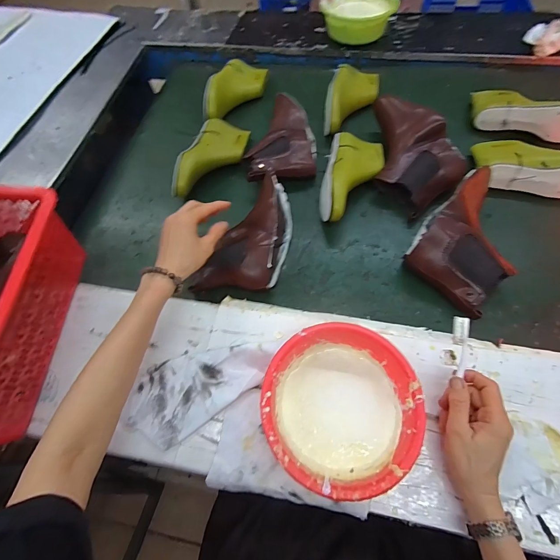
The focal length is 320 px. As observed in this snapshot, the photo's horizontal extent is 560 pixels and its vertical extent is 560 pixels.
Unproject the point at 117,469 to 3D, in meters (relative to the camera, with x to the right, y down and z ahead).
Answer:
(-0.541, 0.632, 1.089)

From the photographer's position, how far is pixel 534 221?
604mm

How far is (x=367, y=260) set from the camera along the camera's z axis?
0.575m

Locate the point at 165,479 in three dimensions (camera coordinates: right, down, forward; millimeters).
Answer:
(-388, 676, 1108)

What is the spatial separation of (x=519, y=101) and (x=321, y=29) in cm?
56.5

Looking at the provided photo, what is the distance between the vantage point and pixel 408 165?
60.0cm

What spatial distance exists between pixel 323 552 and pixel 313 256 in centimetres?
43.8

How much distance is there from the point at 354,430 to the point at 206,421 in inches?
7.97

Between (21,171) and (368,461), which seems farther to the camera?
(21,171)

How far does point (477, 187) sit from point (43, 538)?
700 mm

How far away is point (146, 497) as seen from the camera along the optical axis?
1076mm

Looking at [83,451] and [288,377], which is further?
[288,377]

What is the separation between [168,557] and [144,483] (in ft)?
0.737

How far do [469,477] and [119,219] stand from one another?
0.737m

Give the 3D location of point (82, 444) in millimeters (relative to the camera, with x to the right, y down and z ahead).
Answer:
(-205, 171, 339)

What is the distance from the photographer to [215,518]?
1.608ft

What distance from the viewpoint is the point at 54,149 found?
747mm

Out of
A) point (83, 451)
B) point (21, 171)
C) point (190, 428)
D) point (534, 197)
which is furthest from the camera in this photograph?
point (21, 171)

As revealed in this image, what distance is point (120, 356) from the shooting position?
38.5 cm

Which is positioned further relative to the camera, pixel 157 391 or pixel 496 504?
pixel 157 391

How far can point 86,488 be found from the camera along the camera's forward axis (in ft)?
1.088

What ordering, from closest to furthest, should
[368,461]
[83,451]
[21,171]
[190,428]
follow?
1. [83,451]
2. [368,461]
3. [190,428]
4. [21,171]

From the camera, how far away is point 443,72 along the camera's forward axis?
0.829 m
